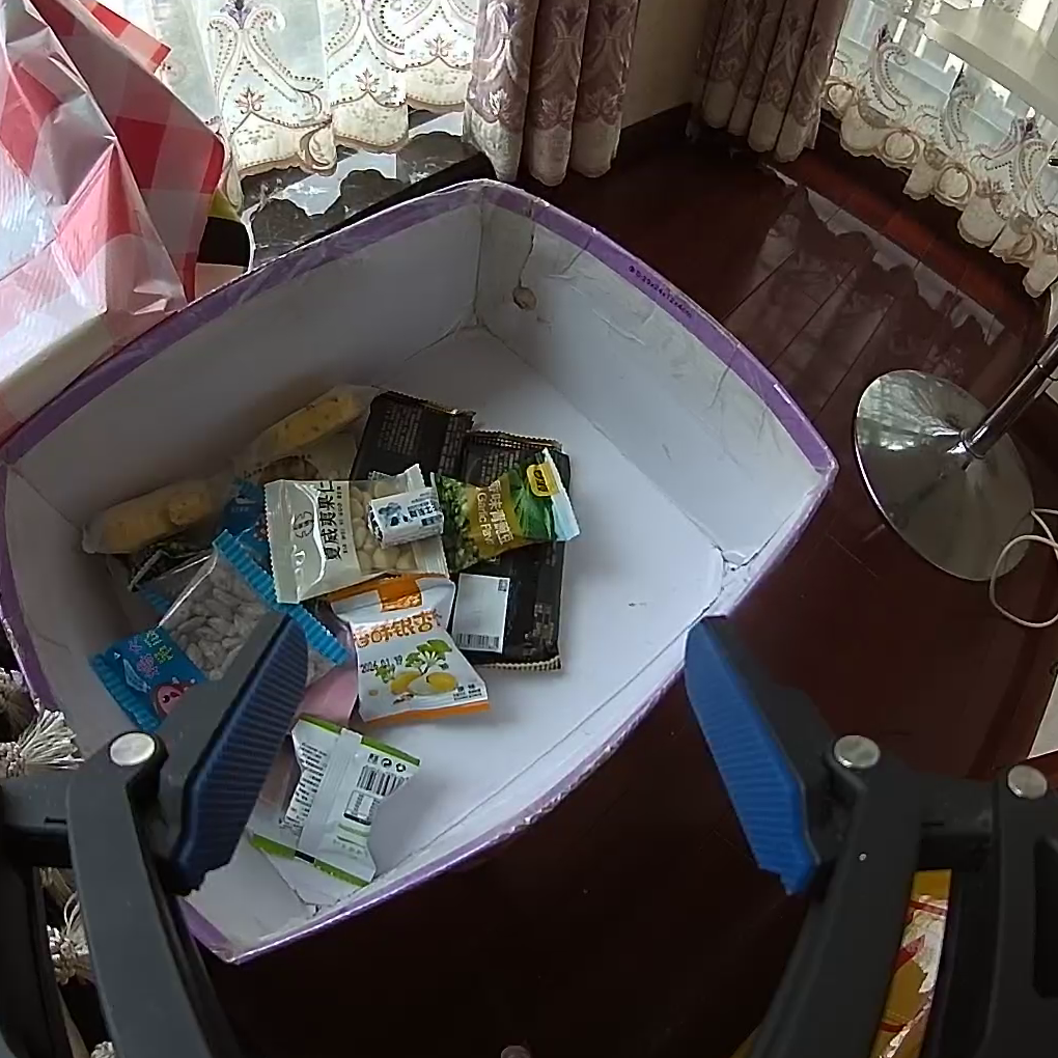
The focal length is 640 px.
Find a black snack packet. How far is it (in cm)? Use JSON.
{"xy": [404, 430], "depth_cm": 35.1}
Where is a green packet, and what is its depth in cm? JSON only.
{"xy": [519, 509], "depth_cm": 32.0}
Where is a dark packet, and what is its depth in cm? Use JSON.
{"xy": [530, 576], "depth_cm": 31.7}
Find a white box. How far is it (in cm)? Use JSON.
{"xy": [473, 295], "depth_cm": 39.7}
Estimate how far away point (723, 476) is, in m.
0.315
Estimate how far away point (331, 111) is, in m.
0.965
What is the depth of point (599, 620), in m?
0.319
